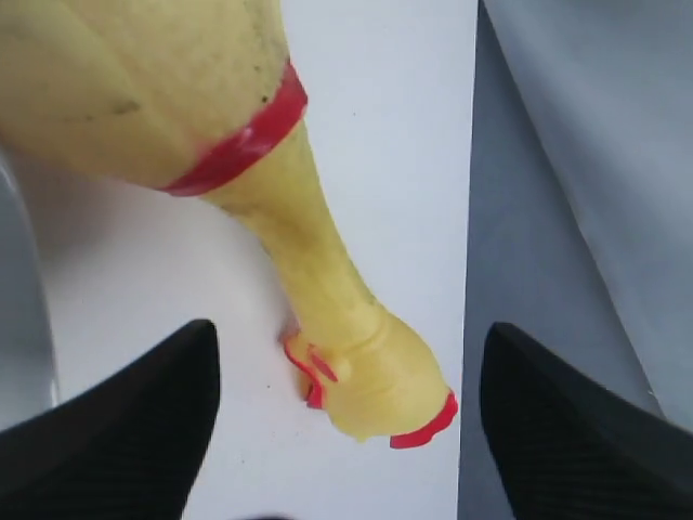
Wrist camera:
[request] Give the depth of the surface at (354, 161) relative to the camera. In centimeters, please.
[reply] 25.2 centimeters.
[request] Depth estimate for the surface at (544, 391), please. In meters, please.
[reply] 0.089 meters.
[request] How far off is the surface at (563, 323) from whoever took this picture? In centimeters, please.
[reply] 55.3 centimeters.
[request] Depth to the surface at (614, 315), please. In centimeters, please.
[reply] 52.2 centimeters.
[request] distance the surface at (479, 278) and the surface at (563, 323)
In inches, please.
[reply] 4.0 inches.
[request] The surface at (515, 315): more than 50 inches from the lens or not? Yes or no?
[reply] No.
